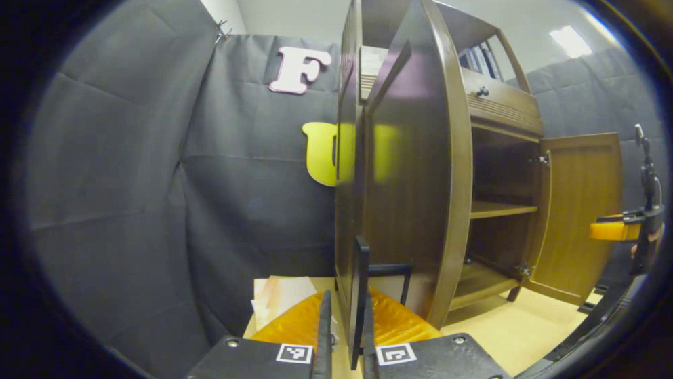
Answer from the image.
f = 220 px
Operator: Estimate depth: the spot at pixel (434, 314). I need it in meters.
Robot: 0.110 meters
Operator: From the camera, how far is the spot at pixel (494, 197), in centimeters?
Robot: 65.6 centimeters
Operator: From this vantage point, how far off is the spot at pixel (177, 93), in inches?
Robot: 22.5 inches
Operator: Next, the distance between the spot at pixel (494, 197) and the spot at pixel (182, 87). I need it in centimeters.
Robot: 129.2 centimeters
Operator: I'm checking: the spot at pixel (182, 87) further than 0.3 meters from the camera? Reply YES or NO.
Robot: YES
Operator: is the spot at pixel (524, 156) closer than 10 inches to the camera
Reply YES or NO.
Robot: NO
